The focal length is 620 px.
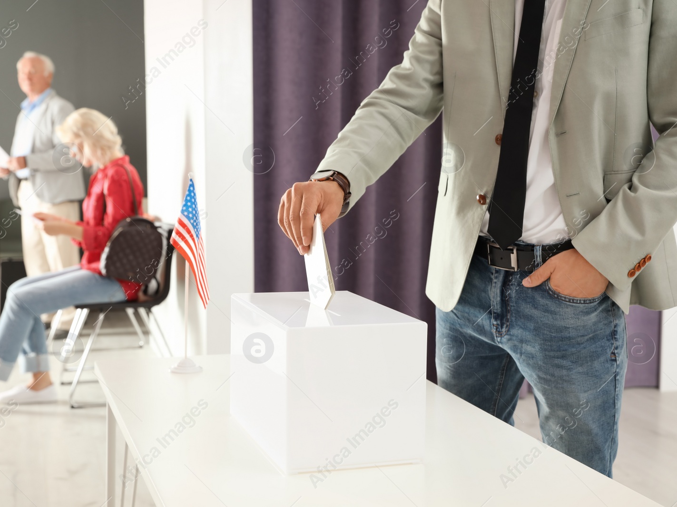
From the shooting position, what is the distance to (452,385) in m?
1.15

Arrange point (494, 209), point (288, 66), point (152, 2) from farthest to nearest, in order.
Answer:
point (152, 2) > point (288, 66) > point (494, 209)

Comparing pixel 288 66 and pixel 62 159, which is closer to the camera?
pixel 288 66

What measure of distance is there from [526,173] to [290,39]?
4.66 ft

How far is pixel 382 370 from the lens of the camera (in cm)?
75

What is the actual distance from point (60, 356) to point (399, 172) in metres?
2.44

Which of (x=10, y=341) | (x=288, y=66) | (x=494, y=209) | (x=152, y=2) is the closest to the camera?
(x=494, y=209)

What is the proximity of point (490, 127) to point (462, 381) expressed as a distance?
1.51 ft

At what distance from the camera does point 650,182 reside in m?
0.91

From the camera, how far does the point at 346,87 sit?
2.27 m

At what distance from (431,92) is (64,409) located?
7.76 feet

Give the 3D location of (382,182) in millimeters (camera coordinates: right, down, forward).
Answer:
(166, -268, 2346)

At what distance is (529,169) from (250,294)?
51 cm

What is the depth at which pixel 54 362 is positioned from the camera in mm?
3565

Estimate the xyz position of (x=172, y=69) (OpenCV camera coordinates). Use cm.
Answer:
(-88, -98, 333)

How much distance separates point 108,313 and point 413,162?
347cm

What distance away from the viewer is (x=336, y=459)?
2.47ft

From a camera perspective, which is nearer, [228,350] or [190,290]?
[228,350]

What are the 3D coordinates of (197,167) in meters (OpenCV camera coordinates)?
(-0.59, -0.37, 2.64)

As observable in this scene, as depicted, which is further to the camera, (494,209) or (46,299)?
(46,299)

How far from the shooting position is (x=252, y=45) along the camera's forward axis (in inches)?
87.5

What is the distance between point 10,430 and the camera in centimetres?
251

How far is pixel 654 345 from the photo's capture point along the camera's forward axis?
10.3 ft
